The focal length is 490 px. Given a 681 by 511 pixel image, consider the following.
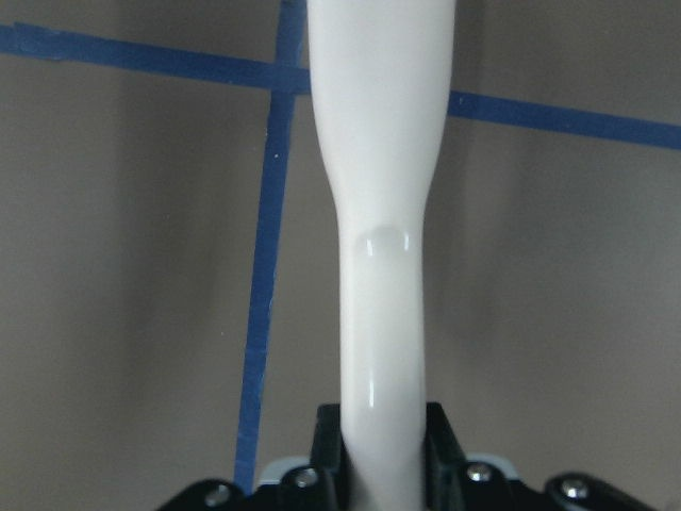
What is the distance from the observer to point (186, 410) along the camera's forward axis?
0.230 meters

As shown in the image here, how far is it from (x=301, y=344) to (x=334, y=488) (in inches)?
4.22

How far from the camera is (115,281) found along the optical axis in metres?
0.210

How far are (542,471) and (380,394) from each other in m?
0.162

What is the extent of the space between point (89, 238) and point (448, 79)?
156mm

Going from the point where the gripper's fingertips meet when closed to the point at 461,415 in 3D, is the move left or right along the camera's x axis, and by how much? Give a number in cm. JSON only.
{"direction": "right", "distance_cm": 4.5}

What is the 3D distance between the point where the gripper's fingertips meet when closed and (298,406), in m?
0.081

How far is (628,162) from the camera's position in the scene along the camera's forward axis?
20.9 centimetres

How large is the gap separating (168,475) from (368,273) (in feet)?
0.551

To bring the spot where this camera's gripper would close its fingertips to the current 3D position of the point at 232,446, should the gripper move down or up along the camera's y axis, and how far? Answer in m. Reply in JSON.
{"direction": "down", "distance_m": 0.033}

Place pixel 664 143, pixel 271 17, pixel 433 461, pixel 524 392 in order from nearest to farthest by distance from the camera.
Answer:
pixel 433 461 < pixel 271 17 < pixel 664 143 < pixel 524 392

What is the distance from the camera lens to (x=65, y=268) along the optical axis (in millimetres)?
208

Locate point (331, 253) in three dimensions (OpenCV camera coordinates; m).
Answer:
(-0.007, 0.001, 0.213)

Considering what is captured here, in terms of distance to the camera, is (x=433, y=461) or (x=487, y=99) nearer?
(x=433, y=461)

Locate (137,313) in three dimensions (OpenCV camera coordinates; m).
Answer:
(-0.091, 0.027, 0.215)

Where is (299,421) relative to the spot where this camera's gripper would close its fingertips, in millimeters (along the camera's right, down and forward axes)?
(-33, 20, 75)

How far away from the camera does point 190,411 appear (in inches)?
9.05

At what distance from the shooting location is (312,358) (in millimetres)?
226

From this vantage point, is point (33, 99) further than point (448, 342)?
No

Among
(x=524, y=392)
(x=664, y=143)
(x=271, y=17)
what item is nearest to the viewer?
(x=271, y=17)

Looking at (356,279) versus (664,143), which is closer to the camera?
(356,279)

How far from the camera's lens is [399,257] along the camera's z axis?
0.474 feet

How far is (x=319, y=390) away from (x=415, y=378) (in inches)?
3.88

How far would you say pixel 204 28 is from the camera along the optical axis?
18.5cm

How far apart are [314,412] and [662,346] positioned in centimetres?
17.0

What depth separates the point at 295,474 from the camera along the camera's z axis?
0.113 metres

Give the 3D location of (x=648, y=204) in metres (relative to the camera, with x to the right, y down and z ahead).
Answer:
(0.133, -0.021, 0.215)
